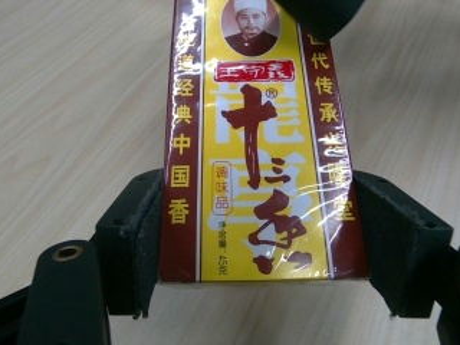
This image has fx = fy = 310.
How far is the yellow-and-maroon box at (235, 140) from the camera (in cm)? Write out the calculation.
Physical span ≈ 5.0 cm
Edge pixels: (167, 140), (345, 140)
Span in the image = 345 − 167 = 178 px
Distance from the camera = focal length × physical span / span in the image = 310 × 5.0 / 178 = 8.7 cm
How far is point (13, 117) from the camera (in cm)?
21.8
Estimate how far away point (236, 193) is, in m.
0.082
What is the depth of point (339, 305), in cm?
14.0
